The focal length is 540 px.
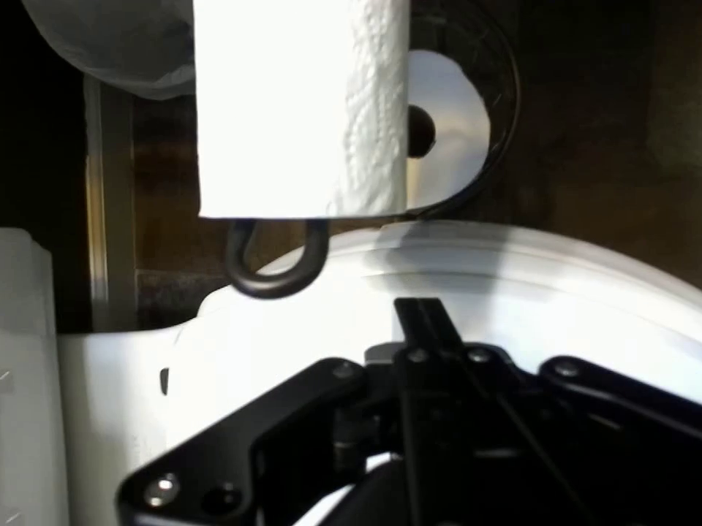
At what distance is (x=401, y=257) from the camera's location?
0.365m

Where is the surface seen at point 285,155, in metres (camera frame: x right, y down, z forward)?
(-0.016, -0.026, 0.128)

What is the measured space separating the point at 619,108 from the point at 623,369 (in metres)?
0.468

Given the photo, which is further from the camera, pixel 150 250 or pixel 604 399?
pixel 150 250

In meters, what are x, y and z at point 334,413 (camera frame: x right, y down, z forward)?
(-0.003, 0.031, 0.110)

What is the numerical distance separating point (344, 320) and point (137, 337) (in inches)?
7.45

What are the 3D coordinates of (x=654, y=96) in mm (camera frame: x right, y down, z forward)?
(367, -203, 672)

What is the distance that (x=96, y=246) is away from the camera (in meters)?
0.755

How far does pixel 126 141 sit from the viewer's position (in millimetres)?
792

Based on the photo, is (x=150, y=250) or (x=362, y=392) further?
(x=150, y=250)

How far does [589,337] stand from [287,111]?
0.873 ft

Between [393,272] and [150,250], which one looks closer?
[393,272]

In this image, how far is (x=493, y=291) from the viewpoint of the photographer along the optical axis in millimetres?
336

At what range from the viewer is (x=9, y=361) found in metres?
0.392

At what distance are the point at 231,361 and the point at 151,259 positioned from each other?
505mm

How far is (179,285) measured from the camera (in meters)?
0.803

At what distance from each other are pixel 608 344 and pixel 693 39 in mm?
524

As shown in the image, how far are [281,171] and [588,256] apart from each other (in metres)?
0.299

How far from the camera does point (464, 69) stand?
44.5cm

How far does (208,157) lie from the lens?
133mm

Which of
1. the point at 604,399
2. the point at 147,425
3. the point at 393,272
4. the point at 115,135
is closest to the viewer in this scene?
the point at 604,399

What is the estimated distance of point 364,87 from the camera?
0.427ft

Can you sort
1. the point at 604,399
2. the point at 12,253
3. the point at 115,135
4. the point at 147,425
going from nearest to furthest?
the point at 604,399, the point at 12,253, the point at 147,425, the point at 115,135
